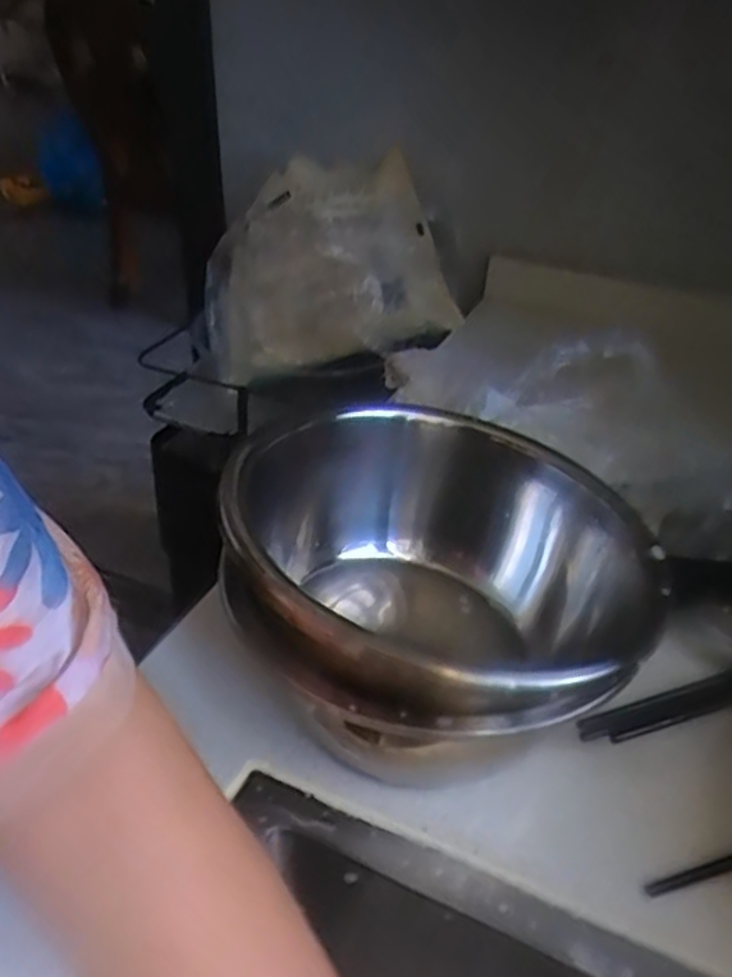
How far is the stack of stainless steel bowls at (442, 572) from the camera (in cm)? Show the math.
Edges: (225, 563), (665, 563)
Physical size ≈ 21.0 cm
Size in the image = 665 − 225 = 440 px
Focal length ≈ 780 px
Depth = focal length × physical size / size in the image = 780 × 21.0 / 440 = 37.2 cm
